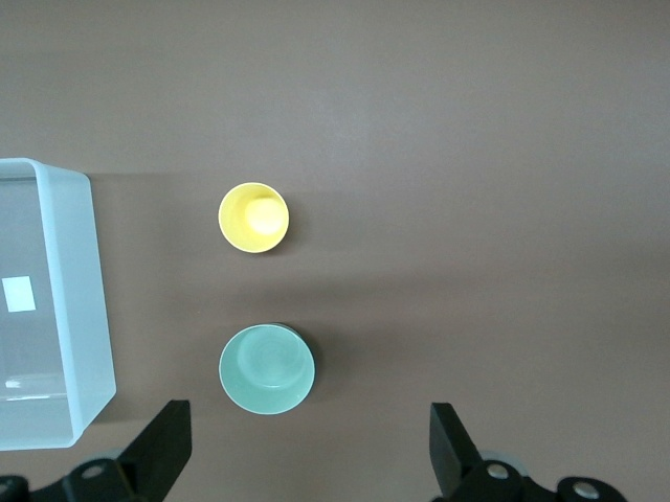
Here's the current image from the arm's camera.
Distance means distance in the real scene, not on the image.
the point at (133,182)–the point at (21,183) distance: 142 mm.
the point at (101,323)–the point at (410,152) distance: 459 mm.
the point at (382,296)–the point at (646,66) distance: 434 mm.
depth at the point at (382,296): 542 mm.
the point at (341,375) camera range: 561 mm.
